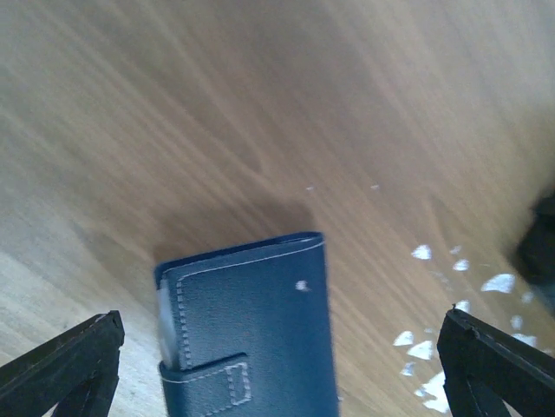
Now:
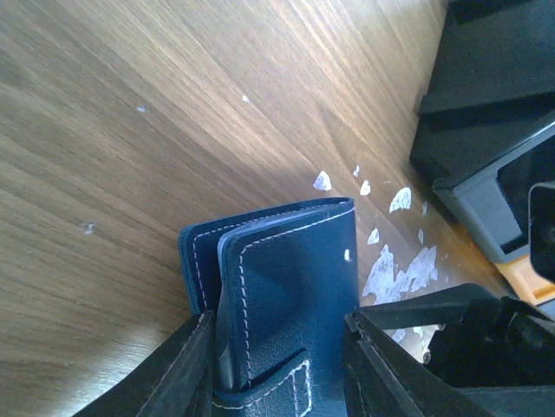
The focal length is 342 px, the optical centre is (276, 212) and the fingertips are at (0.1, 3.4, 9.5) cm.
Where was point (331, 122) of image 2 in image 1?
[439, 209]
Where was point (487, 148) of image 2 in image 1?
out of view
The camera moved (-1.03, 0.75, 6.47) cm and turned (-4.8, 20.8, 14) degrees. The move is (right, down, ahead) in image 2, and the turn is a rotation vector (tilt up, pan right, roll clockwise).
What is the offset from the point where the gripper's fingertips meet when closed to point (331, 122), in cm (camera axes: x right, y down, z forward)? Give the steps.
In image 1: (439, 209)
Lens distortion: small
Without the rotation = (439, 209) rotated by (4.8, -20.8, -14) degrees = (297, 160)
Shift in y = 160 - 122 = 38 px
Pixels from centre = 160 - 212 = -52 px
Depth = (focal length · move down - pixels from centre · move ahead) / shift = (342 · 0.75 - (-52) · 6.47) / 38 = (256.5 - (-336.44)) / 38 = 592.94 / 38 = 15.6 cm
Right of the camera = (x - centre x) · depth / focal length = (331 - 276) · 15.6 / 342 = 2.5 cm
Down from the camera = (y - centre y) · depth / focal length = (122 - 212) · 15.6 / 342 = -4.1 cm
From the fingertips = (right, down, depth) - fingertips = (2.5, -4.1, 15.6) - (0.1, 3.4, 9.5) = (2.4, -7.5, 6.1) cm
If I closed now, would that point be between the fingertips? no
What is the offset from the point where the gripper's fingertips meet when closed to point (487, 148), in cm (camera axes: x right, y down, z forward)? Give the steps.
In image 1: out of view, so can't triangulate
Estimated depth ≈ 16.9 cm
Right of the camera ≈ 10.6 cm
Down from the camera ≈ -3.2 cm
From the fingertips = (right, down, depth) - fingertips = (10.6, -3.2, 16.9) - (0.1, 3.4, 9.5) = (10.5, -6.6, 7.4) cm
If I closed now, would that point be between the fingertips? no
